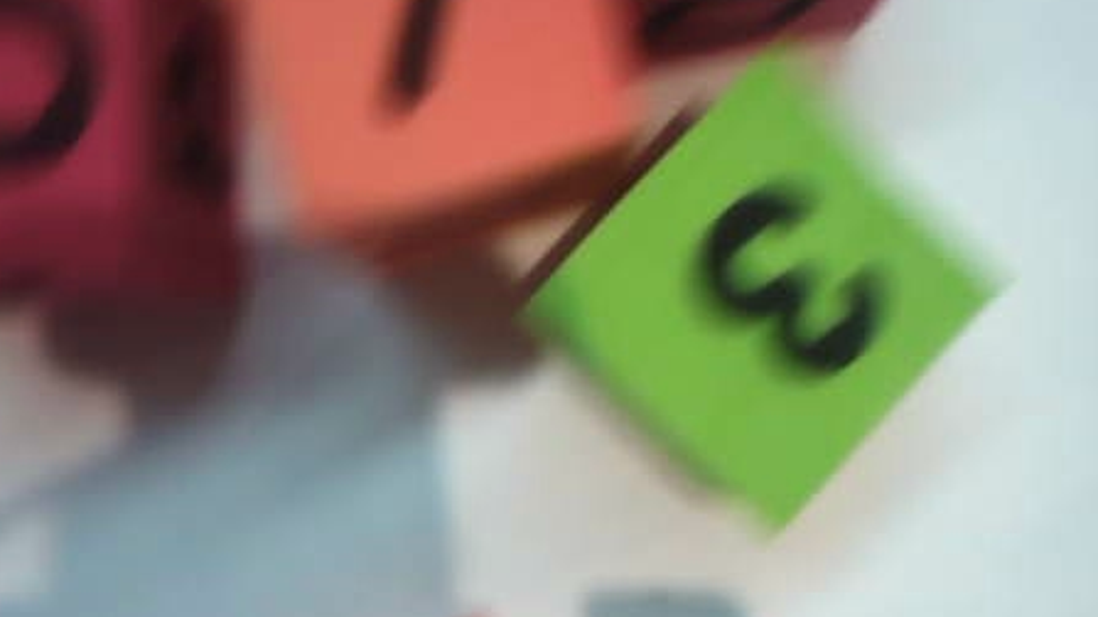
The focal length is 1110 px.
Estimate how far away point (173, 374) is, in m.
0.206
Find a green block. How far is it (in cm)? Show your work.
Location: (757, 298)
Opposite edges: (645, 424), (873, 172)
Size in the image = sqrt((873 - 645)^2 + (424 - 172)^2) = 340 px
True size: about 4.9 cm
Distance from the camera = focal length * true size / size in the image = 1110 * 4.9 / 340 = 16.0 cm
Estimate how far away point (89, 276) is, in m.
0.158
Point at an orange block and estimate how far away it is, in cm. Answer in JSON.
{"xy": [436, 52], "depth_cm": 15.6}
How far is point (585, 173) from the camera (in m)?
0.174
